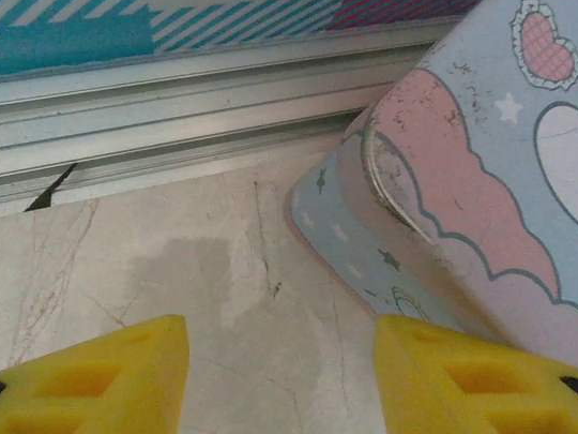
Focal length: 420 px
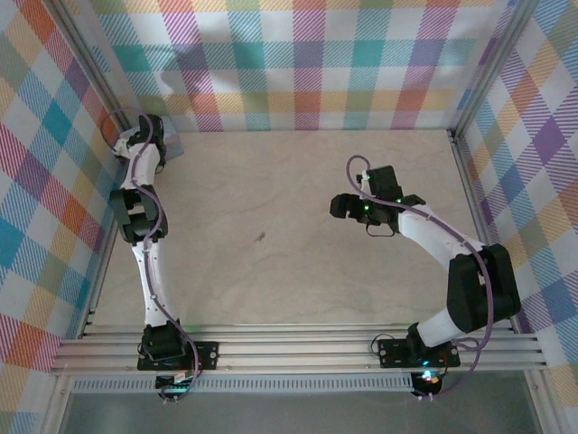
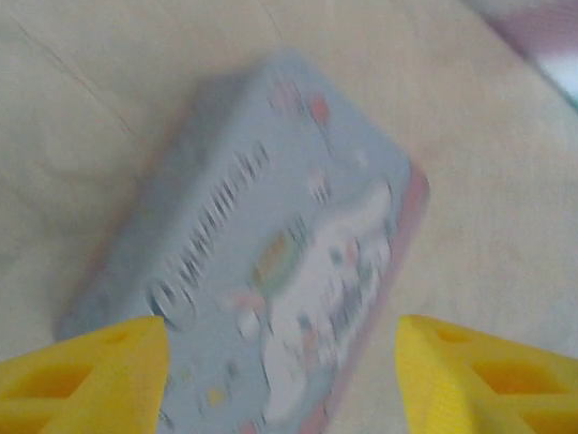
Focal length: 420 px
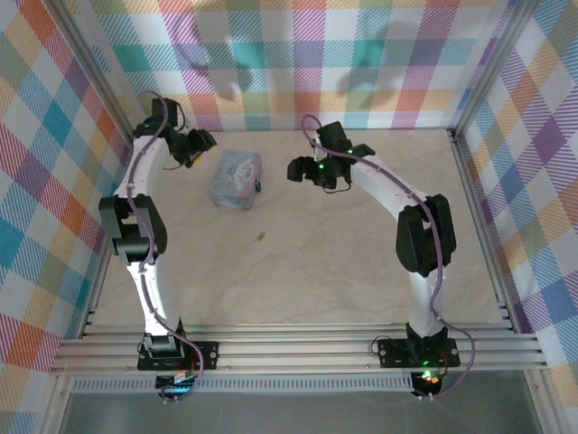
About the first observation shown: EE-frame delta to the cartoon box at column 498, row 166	right 0.038 metres, up 0.042 metres, back 0.001 metres
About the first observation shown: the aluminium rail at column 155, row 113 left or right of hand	left
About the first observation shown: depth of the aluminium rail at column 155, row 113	0.168 metres
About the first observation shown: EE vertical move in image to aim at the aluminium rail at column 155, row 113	up
